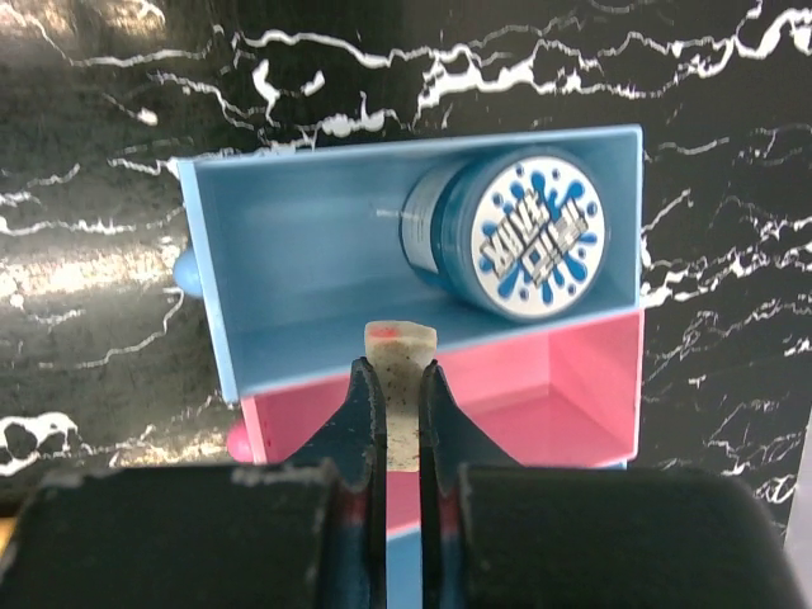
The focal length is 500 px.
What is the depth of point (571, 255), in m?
0.190
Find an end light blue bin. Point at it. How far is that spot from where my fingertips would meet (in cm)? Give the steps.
Where the fingertips would meet: at (405, 374), depth ≈ 14.9 cm
End light blue bin: at (300, 259), depth ≈ 22.6 cm
Ahead = object depth - fingertip depth = 22.6 - 14.9 = 7.7 cm
Right of the fingertips ≈ -4.9 cm
Down from the fingertips ≈ -4.2 cm
Distance = √(ahead² + right² + down²) = √(7.7² + (-4.9)² + (-4.2)²) = 10.0 cm
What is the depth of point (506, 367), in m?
0.281
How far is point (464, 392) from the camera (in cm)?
27.6
